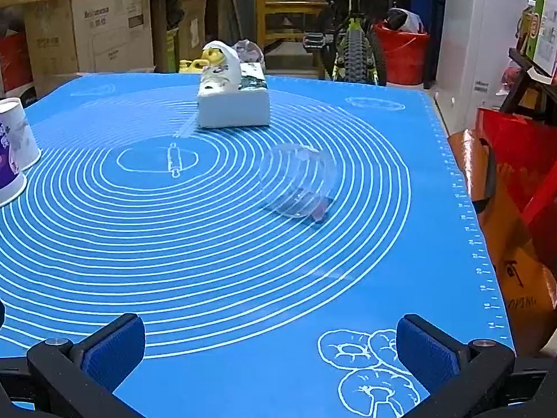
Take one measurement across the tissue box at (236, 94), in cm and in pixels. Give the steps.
Physical span: about 8.8 cm
Endpoints: (197, 97), (268, 93)
Span in pixels = sqrt((268 - 197)^2 + (97 - 93)^2) = 71 px
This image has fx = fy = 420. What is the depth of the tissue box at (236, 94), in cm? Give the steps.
Distance from the camera = focal length * physical span / span in pixels = 420 * 8.8 / 71 = 52.1 cm
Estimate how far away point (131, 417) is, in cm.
6.2
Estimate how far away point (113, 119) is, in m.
0.573
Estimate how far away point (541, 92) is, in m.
1.147
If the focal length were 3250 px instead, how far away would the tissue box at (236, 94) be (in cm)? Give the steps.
Distance from the camera = focal length * physical span / span in pixels = 3250 * 8.8 / 71 = 402.8 cm
